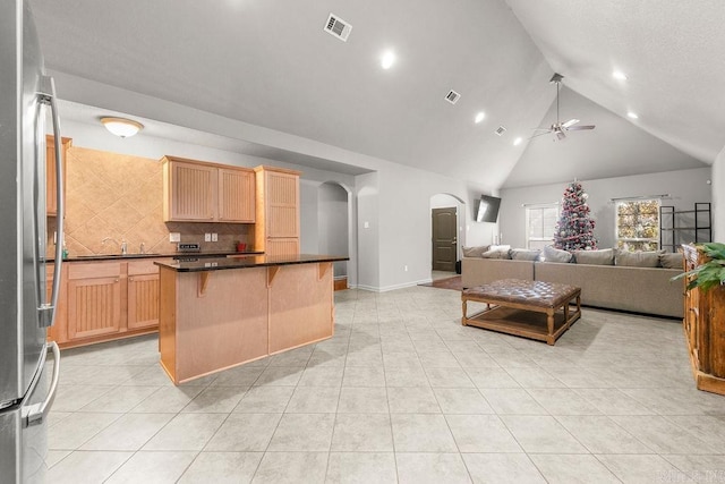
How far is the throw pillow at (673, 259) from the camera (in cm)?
408.6
